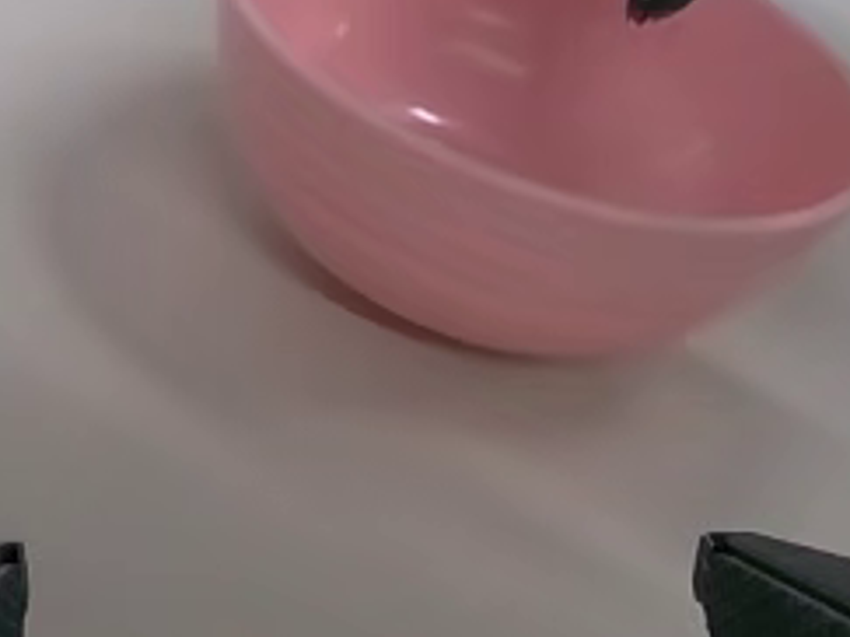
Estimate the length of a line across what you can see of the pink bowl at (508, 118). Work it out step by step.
True size: about 11.6 cm
Edges: (221, 22), (831, 226)
Size in pixels = sqrt((831 - 221)^2 + (226 - 22)^2) = 643 px
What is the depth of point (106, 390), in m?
0.255
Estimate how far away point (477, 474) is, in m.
0.260
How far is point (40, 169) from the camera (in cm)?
30.0
